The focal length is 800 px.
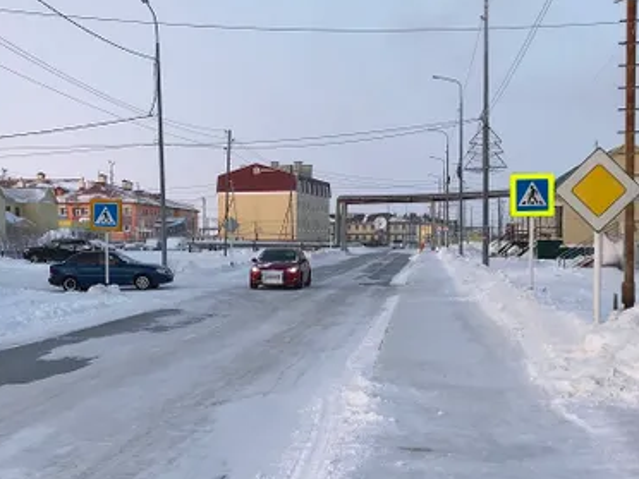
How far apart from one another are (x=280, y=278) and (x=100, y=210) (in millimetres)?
6580

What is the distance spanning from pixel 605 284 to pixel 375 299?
7.28 m

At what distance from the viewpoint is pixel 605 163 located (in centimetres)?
1173

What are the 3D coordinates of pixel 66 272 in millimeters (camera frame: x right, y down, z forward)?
(-8614, 1118, 26481)

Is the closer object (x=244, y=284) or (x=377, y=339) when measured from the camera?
(x=377, y=339)

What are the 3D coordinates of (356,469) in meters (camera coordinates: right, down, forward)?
(0.26, 1.66, 5.85)

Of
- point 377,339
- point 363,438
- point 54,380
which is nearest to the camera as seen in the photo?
point 363,438

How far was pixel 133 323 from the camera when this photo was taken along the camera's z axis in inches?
655

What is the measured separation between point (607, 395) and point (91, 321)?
1137cm

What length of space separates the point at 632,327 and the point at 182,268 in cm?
2964

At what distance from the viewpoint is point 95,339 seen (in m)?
14.0

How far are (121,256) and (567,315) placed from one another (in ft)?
59.2

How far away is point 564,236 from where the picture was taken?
5601 cm

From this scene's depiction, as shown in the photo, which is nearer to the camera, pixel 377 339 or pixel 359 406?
pixel 359 406

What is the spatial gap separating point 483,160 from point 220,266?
14230 mm

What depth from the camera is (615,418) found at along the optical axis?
309 inches

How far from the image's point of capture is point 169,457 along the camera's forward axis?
21.0 ft

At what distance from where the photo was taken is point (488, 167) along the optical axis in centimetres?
3421

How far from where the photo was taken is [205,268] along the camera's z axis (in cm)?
3884

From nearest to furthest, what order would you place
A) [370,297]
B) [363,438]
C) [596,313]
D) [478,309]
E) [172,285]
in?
[363,438] < [596,313] < [478,309] < [370,297] < [172,285]

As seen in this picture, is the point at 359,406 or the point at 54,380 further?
the point at 54,380

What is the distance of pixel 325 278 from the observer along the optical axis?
111 ft

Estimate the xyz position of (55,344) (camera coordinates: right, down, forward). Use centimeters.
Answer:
(-448, 179, 1322)
